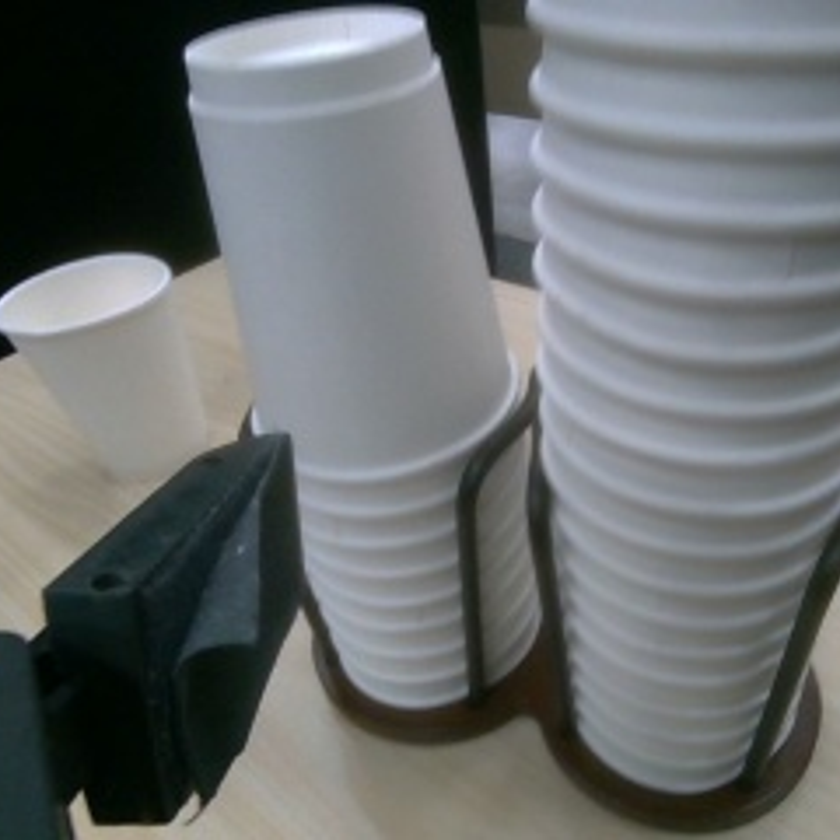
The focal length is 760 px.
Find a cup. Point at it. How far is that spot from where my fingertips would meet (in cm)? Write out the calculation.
Where the fingertips would meet: at (580, 464), depth ≈ 11.2 cm
Cup: at (106, 337), depth ≈ 37.8 cm
Ahead = object depth - fingertip depth = 37.8 - 11.2 = 26.6 cm
Right of the fingertips ≈ -21.5 cm
Down from the fingertips ≈ -4.8 cm
Distance = sqrt(ahead^2 + right^2 + down^2) = sqrt(26.6^2 + (-21.5)^2 + (-4.8)^2) = 34.5 cm
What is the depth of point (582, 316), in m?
0.160
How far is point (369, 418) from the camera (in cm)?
21.2
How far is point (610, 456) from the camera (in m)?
0.178
